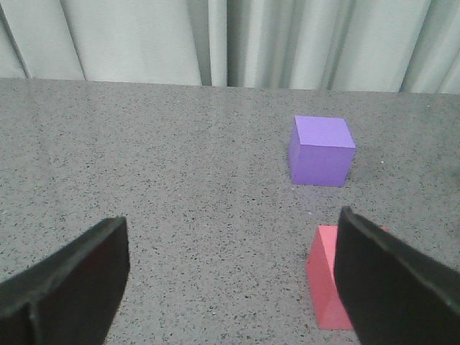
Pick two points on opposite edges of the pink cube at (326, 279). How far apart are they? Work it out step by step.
True size ≈ 8.0 cm
Edges: (318, 227), (334, 328)
Size in the image = √((334 - 318)² + (328 - 227)²) = 102 px
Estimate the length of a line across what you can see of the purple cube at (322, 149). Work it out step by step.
True size ≈ 8.3 cm
Edges: (320, 185), (324, 117)
Size in the image = √((324 - 320)² + (185 - 117)²) = 68 px
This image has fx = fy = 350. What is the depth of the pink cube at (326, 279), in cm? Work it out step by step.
Distance from the camera = focal length × true size / size in the image = 350 × 8.0 / 102 = 27.5 cm
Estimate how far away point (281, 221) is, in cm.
37.5
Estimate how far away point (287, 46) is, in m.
0.613
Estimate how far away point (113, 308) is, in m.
0.094
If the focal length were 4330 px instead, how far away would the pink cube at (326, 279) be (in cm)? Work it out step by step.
Distance from the camera = focal length × true size / size in the image = 4330 × 8.0 / 102 = 339.6 cm
